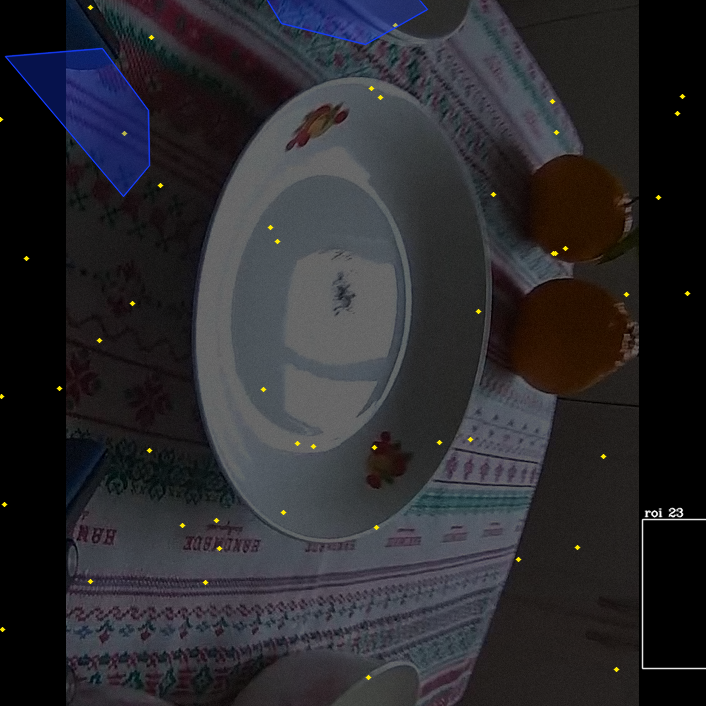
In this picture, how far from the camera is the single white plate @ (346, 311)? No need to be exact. 10 inches
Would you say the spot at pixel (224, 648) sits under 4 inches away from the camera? no
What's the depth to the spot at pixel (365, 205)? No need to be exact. 10 inches
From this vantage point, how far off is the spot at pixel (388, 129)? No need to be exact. 9 inches
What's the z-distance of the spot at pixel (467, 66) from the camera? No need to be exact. 13 inches
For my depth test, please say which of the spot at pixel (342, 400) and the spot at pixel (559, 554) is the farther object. the spot at pixel (559, 554)
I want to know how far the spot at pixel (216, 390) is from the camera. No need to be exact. 7 inches
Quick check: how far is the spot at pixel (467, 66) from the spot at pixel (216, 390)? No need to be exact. 11 inches
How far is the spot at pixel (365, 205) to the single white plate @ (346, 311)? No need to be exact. 2 inches
